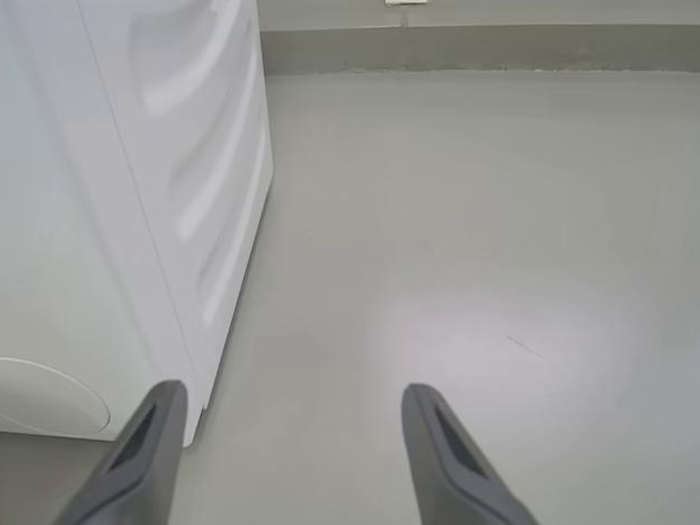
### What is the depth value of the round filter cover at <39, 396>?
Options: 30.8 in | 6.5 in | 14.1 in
14.1 in

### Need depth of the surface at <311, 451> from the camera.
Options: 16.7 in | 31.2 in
16.7 in

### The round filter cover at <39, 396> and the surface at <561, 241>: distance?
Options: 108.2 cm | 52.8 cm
52.8 cm

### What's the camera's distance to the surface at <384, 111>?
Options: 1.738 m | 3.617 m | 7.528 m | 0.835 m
0.835 m

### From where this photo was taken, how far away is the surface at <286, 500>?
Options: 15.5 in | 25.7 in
15.5 in

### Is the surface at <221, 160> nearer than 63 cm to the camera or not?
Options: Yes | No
Yes

